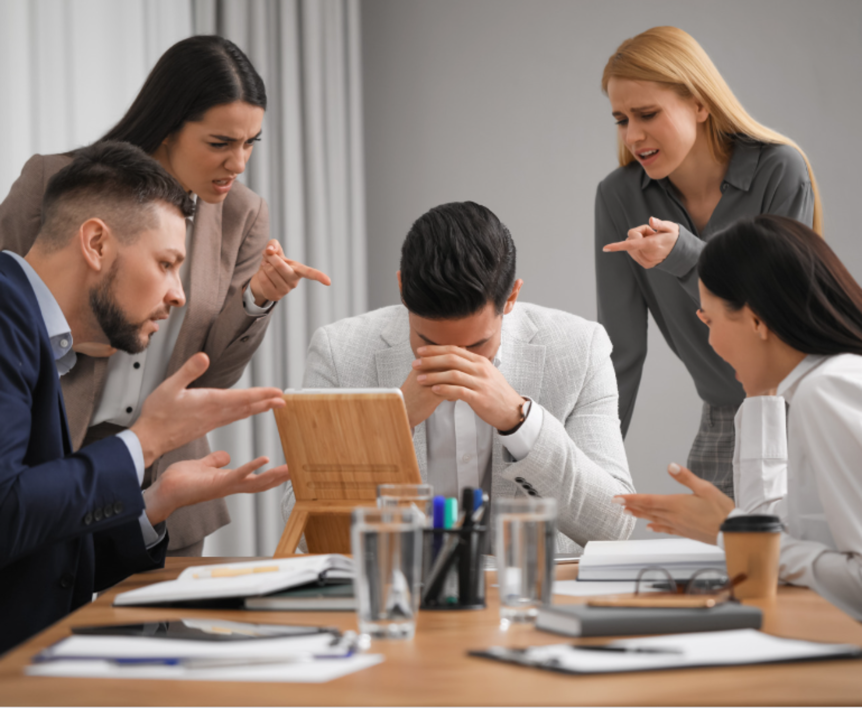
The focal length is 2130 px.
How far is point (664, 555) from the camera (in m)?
2.569
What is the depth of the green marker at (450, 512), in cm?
237.8
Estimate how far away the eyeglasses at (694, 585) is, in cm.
244.9
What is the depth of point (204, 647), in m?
2.196
